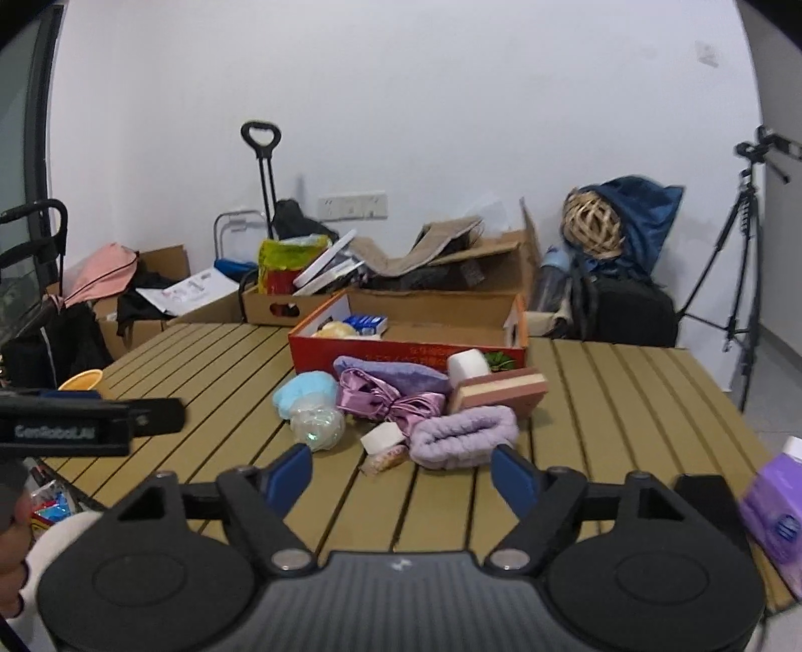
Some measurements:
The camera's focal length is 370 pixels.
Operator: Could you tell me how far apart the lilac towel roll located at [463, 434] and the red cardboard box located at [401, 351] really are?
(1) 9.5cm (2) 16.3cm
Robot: 2
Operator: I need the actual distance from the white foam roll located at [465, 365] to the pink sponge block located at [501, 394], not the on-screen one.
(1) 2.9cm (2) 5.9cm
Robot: 2
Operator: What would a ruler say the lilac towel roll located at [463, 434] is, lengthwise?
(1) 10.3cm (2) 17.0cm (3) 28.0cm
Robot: 1
